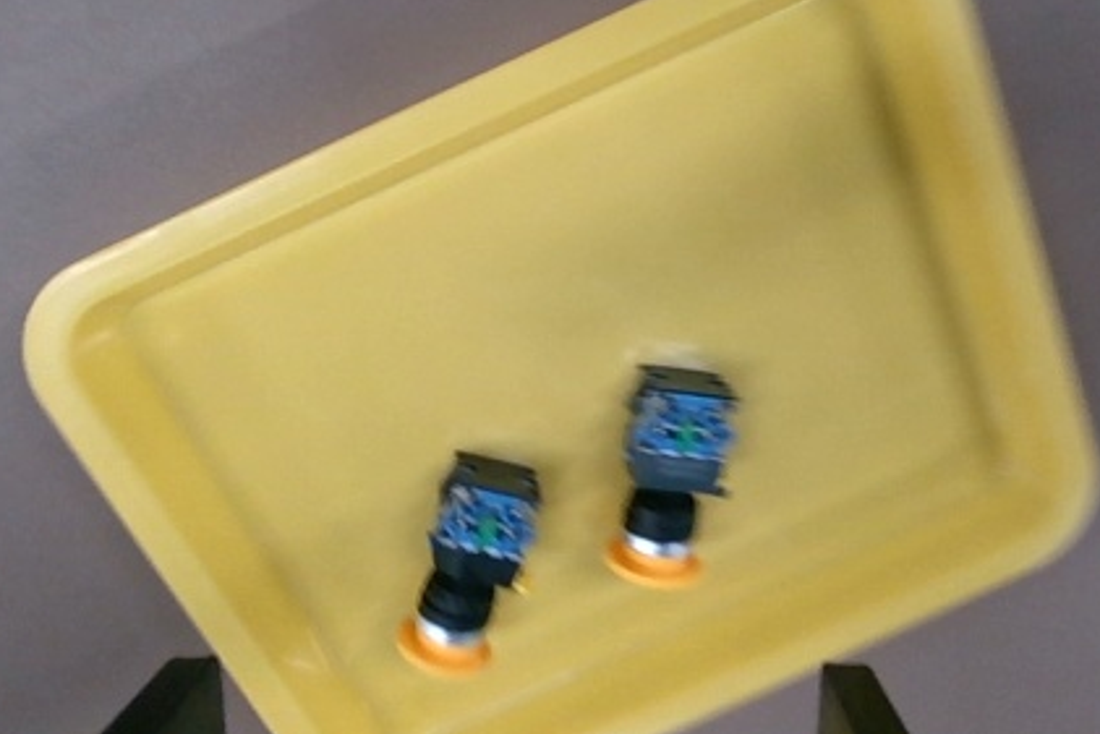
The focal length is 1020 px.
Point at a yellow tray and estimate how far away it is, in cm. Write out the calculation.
Location: (753, 176)
Edges: (172, 589), (1025, 198)
Size in pixels = sqrt((1025 - 172)**2 + (589 - 198)**2) = 938 px
Physical size ~ 33.3 cm
Depth = focal length * physical size / size in pixels = 1020 * 33.3 / 938 = 36.2 cm
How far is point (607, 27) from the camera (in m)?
0.32
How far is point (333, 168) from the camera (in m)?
0.33
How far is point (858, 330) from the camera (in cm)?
39.5
